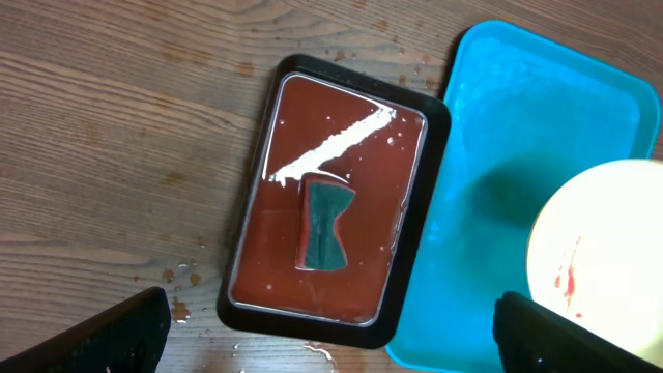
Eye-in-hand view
Question: How far forward must the end effector still travel before its fingertips draw even with the tray near (555,114)? In cm, please.
Answer: 34.7

Question: distance left right from fingers to the tray near (555,114)? In cm, please. Use signs: + is right.
Answer: 28.0

